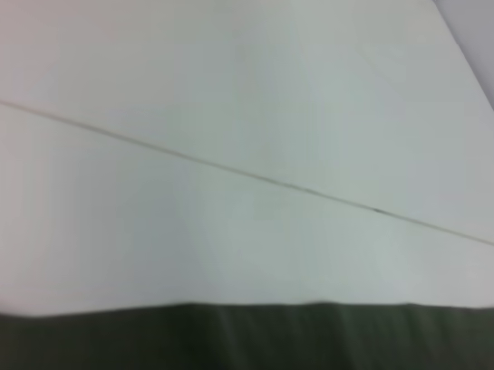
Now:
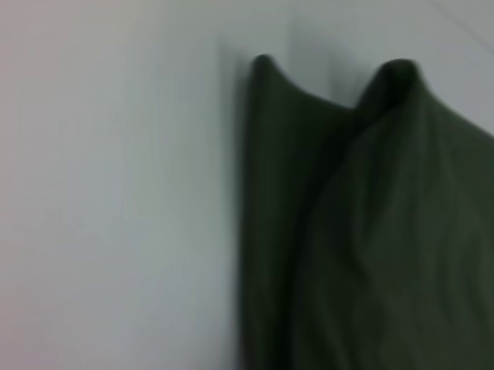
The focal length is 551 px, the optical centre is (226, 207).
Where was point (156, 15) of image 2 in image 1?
out of view
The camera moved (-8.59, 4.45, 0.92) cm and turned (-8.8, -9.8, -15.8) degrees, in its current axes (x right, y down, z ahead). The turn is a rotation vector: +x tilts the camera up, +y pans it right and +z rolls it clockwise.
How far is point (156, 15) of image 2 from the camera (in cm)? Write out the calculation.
Match in image 1: out of view, so can't triangulate
Depth by eye ≈ 22.6 cm
